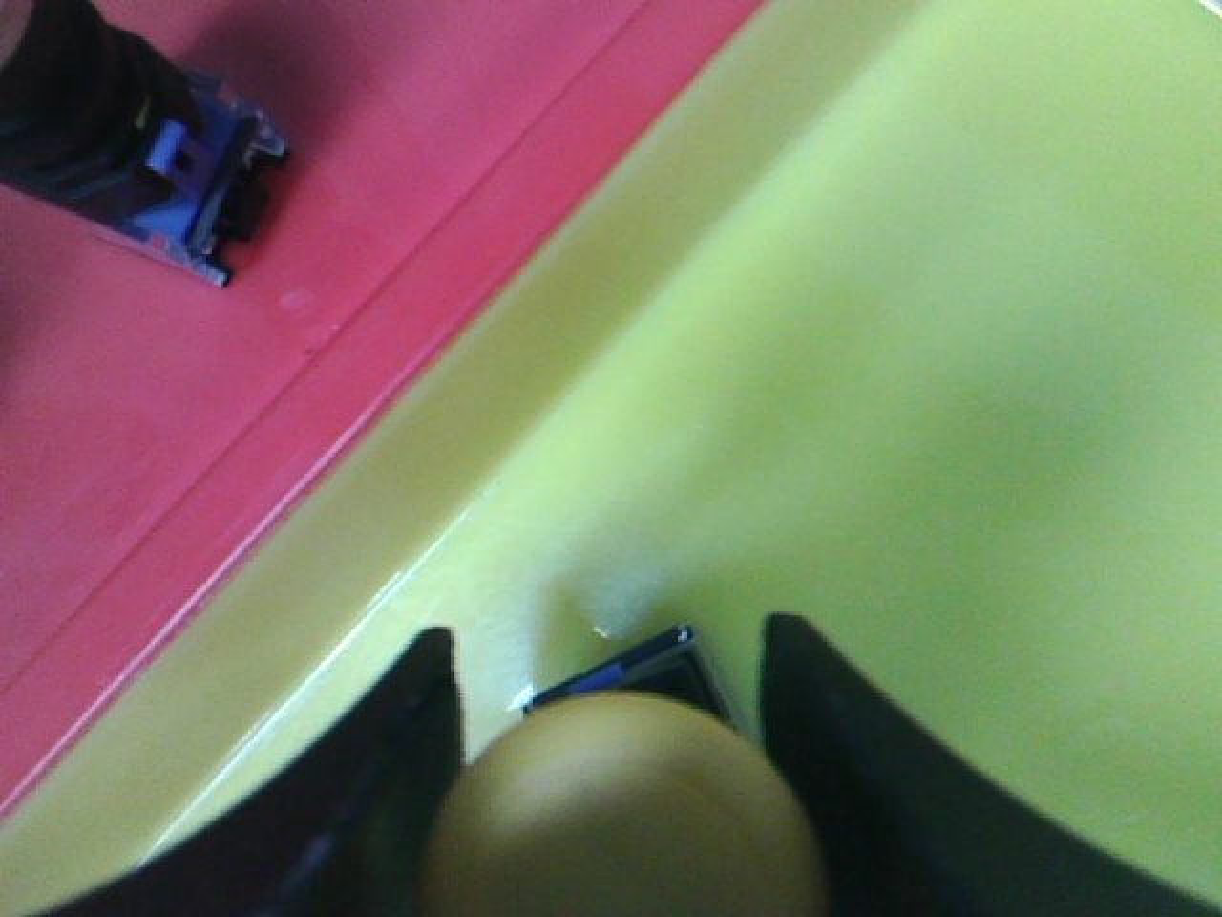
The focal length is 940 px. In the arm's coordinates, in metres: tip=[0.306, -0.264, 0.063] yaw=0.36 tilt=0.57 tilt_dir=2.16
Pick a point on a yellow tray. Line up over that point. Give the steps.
Yellow tray: pixel (863, 362)
Going straight down, the gripper lands at: (628, 694)
Error right in the image ≈ 0.037 m
Error up in the image ≈ 0.053 m
Image right, in the arm's axes = (cos(yaw), sin(yaw)) = (cos(0.36), sin(0.36)) = (0.936, 0.352)
Image up, in the arm's axes = (-sin(yaw), cos(yaw)) = (-0.352, 0.936)
Move = error right × image right + error up × image up = 0.037 × (0.936, 0.352) + 0.053 × (-0.352, 0.936) = (0.016, 0.063) m
New position = tip + move = (0.306, -0.264) + (0.016, 0.063) = (0.322, -0.201) m
Distance to move = √(0.016² + 0.063²) = 0.065 m
Lined up before the move (within 0.02 m)? 0.065 ≥ 0.02, so no
